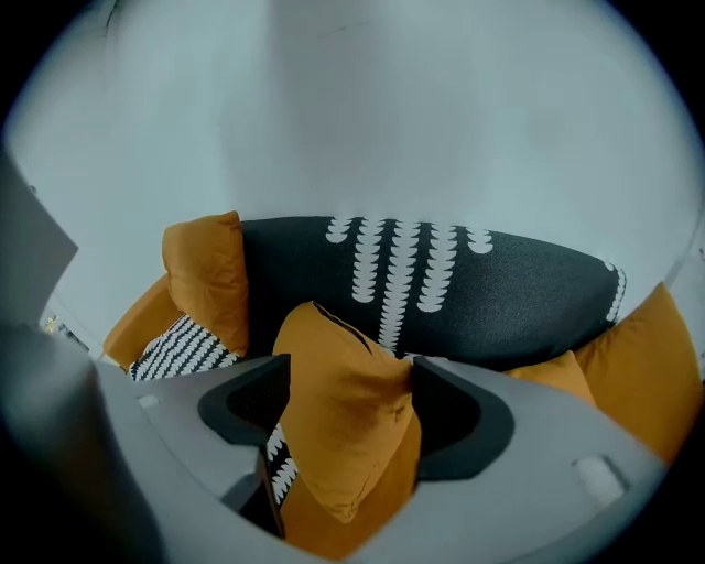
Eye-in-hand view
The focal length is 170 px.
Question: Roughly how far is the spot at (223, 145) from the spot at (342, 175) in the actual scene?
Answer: They're about 0.356 m apart.

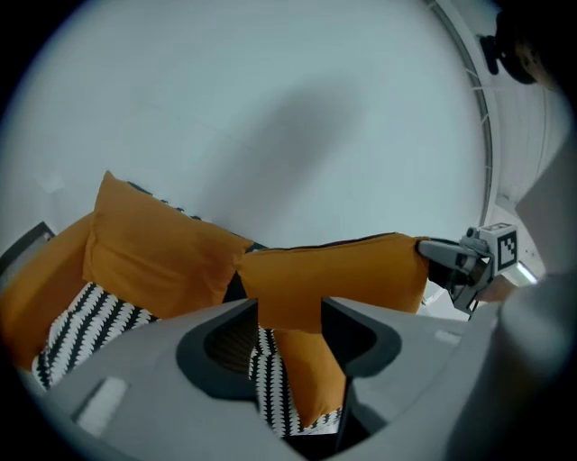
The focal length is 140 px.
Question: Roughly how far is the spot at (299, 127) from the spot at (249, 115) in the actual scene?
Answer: They're about 0.157 m apart.

